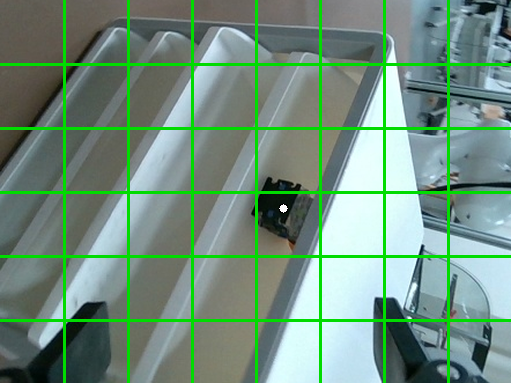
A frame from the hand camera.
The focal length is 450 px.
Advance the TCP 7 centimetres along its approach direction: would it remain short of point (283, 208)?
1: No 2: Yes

2

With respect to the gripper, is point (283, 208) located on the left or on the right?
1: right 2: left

1

